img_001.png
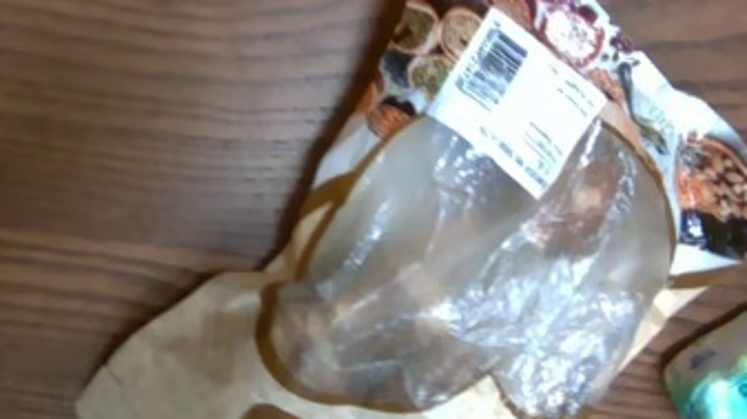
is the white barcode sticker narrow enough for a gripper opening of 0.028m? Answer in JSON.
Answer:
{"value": false}
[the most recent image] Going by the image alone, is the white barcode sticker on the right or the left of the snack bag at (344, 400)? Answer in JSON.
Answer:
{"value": "right"}
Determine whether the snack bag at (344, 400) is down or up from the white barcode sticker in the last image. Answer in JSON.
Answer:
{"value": "down"}
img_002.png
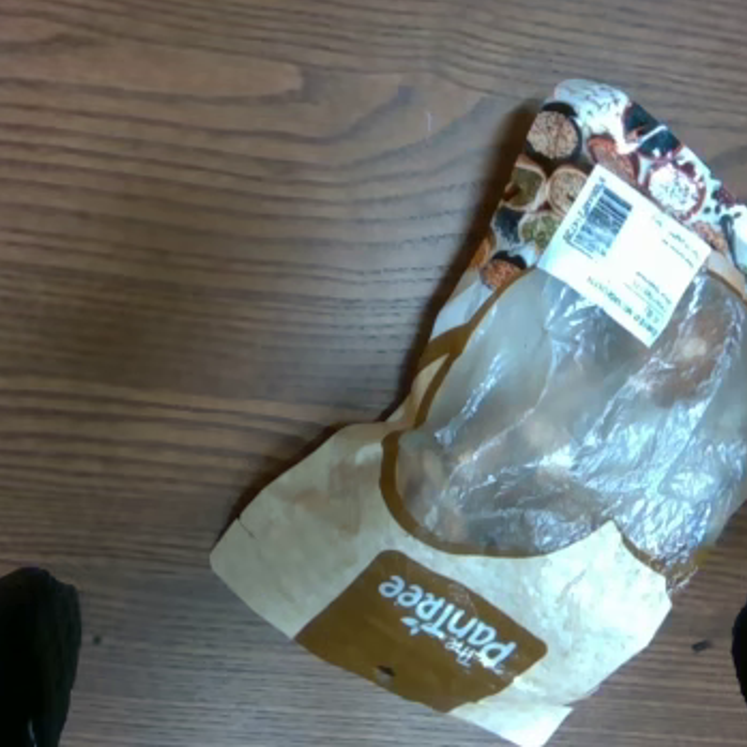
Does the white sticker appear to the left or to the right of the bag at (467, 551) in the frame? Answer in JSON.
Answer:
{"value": "right"}
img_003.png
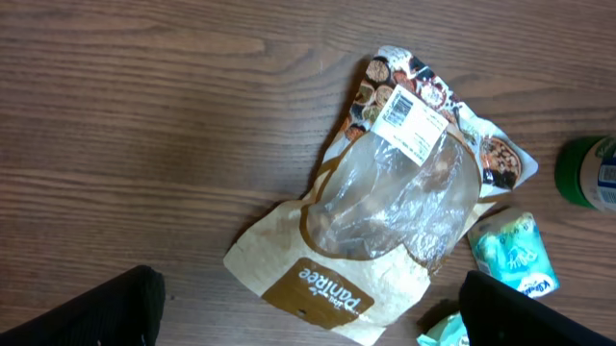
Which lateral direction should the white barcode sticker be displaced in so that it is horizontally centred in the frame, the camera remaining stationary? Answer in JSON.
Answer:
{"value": "left"}
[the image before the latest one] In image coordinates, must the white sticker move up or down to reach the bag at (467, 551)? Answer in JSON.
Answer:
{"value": "down"}
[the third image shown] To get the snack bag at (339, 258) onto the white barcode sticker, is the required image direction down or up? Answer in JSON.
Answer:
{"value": "up"}
